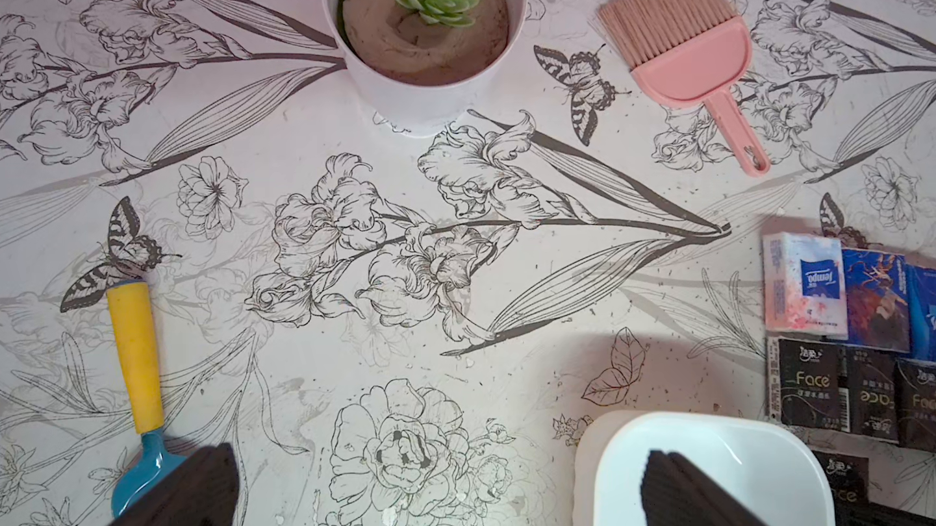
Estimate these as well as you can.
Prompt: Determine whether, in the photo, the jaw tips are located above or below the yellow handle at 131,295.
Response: Below.

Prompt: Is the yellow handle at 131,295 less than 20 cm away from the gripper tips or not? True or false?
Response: False.

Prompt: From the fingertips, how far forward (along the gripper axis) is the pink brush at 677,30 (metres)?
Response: 0.377 m.

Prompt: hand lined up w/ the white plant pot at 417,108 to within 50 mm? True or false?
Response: True.

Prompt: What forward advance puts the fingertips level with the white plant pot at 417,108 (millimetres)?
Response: 239 mm.

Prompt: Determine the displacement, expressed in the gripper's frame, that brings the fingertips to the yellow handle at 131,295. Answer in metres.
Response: Left 0.229 m / down 0.097 m / forward 0.201 m.

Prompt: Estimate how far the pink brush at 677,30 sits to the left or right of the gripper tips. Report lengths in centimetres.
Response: Right 21.4 cm.

